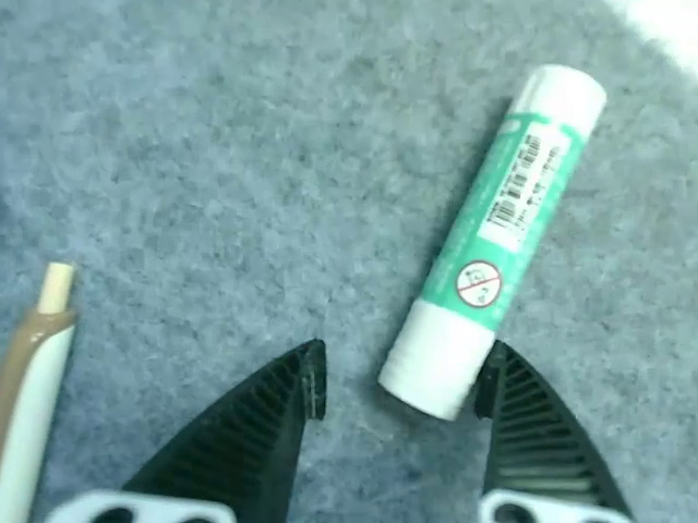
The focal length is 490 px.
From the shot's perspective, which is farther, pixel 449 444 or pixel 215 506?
pixel 449 444

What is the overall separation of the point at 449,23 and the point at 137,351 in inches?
4.47

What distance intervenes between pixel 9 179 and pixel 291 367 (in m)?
0.085

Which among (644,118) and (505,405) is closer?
(505,405)

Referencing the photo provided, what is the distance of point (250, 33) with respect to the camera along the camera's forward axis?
124 millimetres

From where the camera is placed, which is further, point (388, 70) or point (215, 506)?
point (388, 70)

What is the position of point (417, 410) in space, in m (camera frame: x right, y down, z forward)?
(0.014, 0.037, 0.122)

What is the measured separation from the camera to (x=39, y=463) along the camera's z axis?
114 millimetres

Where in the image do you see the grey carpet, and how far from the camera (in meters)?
(196, 163), 0.123 meters

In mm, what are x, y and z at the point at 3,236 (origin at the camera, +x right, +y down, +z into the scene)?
(-88, -6, 121)

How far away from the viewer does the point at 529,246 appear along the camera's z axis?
11.2cm

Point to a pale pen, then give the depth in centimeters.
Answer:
(33, 369), 11.0 centimeters

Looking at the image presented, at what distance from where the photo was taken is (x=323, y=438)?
12.1cm

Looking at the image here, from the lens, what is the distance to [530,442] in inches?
3.51

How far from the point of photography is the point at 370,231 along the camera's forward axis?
0.123 metres

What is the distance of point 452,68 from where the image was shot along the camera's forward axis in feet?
0.412

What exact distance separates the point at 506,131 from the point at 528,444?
69 mm

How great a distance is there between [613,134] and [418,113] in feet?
0.165

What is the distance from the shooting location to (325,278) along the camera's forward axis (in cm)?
12.3
